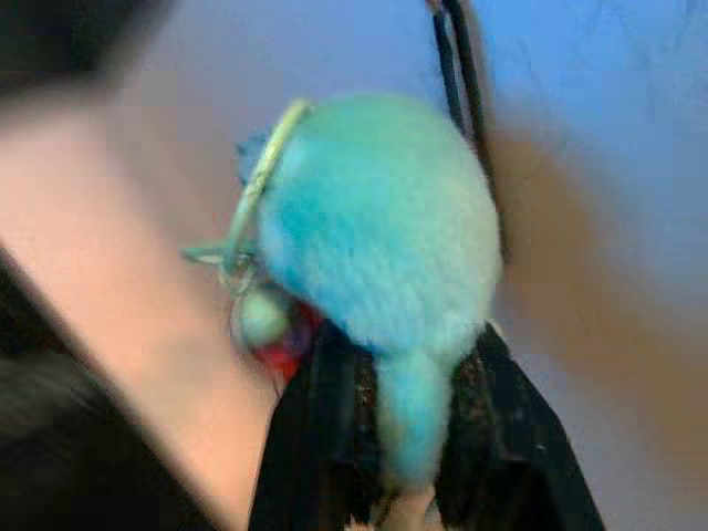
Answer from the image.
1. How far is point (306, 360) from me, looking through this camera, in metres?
I'd say 0.073 metres.
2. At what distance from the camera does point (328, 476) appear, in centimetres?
Somewhere near 6.2 centimetres.
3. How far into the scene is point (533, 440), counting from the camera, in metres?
Estimated at 0.066 metres.
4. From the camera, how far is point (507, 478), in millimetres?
65 millimetres, roughly.
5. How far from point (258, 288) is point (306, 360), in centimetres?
About 2.8 centimetres apart.
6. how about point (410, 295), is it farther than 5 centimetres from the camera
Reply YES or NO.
YES.
